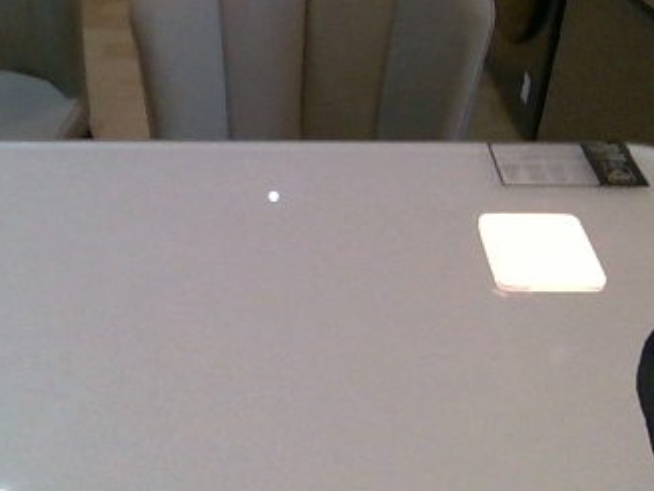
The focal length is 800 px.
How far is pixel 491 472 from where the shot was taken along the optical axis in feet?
1.708

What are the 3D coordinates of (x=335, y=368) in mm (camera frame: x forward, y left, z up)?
(584, -5, -87)

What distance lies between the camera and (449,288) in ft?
2.169

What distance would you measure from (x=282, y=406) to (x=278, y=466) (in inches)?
1.94

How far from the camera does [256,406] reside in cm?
55.0

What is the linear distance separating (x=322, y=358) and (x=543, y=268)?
21.5 centimetres

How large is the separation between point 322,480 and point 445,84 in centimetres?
57.5

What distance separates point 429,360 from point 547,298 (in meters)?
0.125

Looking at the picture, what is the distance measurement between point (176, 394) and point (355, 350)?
0.445 ft

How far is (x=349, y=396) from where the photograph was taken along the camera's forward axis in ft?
1.850

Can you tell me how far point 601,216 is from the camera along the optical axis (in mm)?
752

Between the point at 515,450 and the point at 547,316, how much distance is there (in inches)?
5.44

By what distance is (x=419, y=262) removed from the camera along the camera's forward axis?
68.5 cm

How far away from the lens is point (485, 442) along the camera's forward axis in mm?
539

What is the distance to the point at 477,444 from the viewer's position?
1.766 ft

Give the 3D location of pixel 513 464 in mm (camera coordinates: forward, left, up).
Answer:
(527, -116, -136)

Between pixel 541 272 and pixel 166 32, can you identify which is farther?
pixel 166 32

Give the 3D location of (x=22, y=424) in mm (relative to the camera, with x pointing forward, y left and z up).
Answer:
(522, 202, -119)

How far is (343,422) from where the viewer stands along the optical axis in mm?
544
